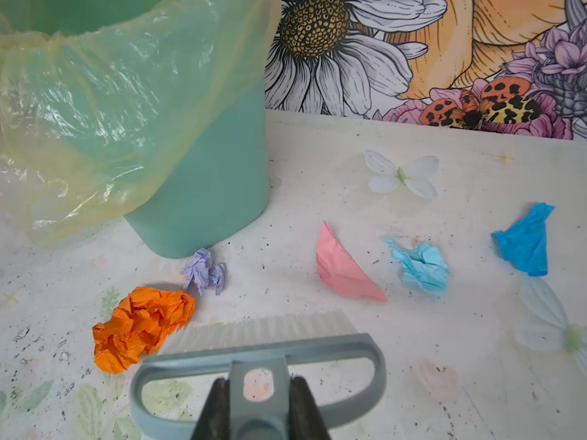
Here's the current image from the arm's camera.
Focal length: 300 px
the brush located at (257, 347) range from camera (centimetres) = 10.0
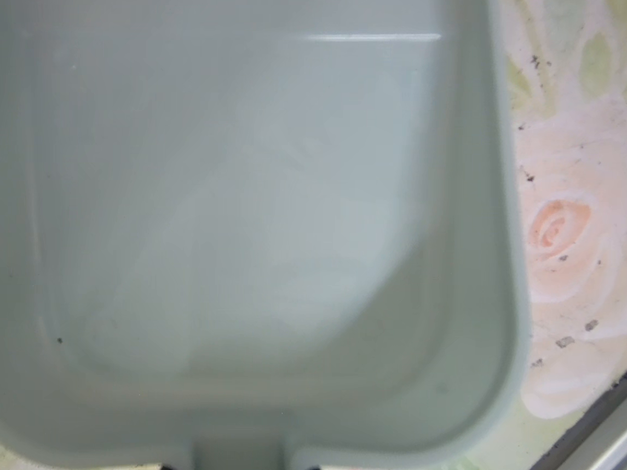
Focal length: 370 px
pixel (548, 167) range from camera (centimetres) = 19.2
